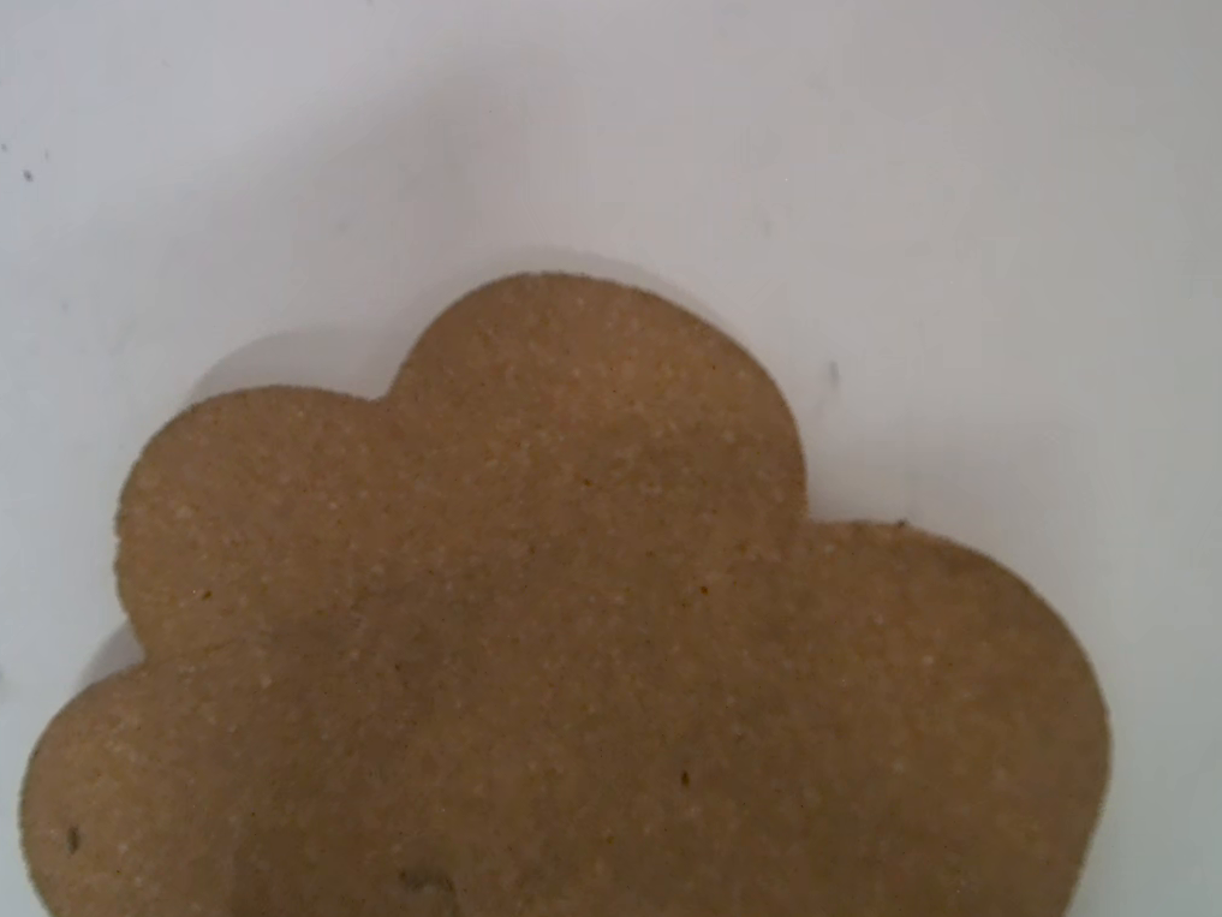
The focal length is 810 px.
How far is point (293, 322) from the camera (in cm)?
10.0
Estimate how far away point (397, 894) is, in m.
0.090
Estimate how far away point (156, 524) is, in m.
0.095
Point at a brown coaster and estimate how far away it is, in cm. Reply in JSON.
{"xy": [607, 781], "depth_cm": 8.9}
